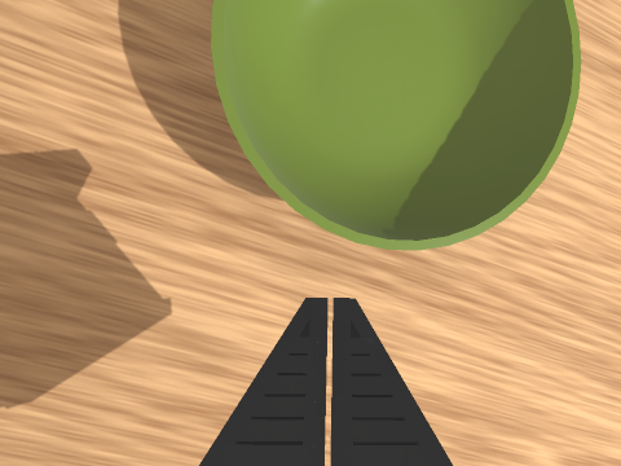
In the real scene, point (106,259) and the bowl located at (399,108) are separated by 4.2 in, point to point.
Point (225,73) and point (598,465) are 8.3 in apart.
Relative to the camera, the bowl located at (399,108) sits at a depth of 6.9 in.
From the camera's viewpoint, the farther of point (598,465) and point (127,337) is point (598,465).
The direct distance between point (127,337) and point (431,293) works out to 4.1 in.
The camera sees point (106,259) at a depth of 6.5 in.
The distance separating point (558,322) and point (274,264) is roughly 4.6 in.
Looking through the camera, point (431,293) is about 7.3 in away.
